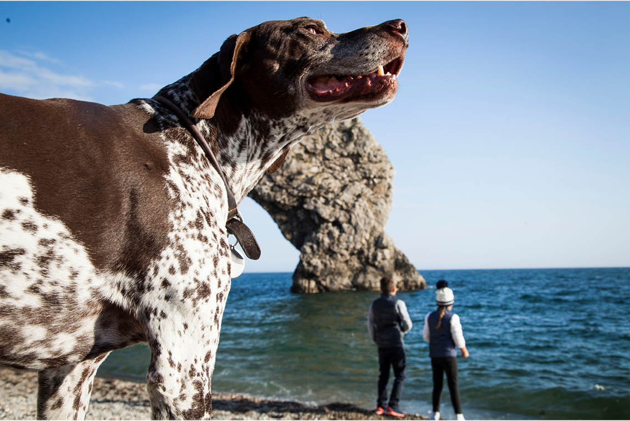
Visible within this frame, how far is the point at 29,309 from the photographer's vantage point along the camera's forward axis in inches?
62.1

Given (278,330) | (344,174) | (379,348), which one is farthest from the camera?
(344,174)

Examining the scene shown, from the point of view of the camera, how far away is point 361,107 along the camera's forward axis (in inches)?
94.6

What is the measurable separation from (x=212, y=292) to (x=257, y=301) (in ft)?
143

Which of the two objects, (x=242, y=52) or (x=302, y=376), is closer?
(x=242, y=52)

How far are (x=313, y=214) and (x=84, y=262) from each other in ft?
149

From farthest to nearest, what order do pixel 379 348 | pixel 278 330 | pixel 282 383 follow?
pixel 278 330 > pixel 282 383 > pixel 379 348

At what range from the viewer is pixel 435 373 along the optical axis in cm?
786

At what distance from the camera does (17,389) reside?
29.1 feet

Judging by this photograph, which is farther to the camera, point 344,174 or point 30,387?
point 344,174

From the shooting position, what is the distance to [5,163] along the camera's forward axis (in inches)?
60.3

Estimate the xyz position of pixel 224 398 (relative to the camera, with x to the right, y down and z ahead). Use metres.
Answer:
(-1.92, 4.00, 9.34)

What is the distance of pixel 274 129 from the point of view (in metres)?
2.39

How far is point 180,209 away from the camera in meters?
1.81

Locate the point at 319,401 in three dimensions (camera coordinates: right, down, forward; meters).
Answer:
(0.09, 4.10, 9.41)

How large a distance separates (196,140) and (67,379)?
1.29m

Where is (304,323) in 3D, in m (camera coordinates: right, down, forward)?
(-0.56, 6.13, 23.83)

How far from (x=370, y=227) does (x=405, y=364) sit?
39.4 meters

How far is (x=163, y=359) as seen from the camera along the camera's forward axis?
5.47 ft

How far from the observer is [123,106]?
204 centimetres

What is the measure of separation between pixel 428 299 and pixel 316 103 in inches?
1505

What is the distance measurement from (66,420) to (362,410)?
750cm
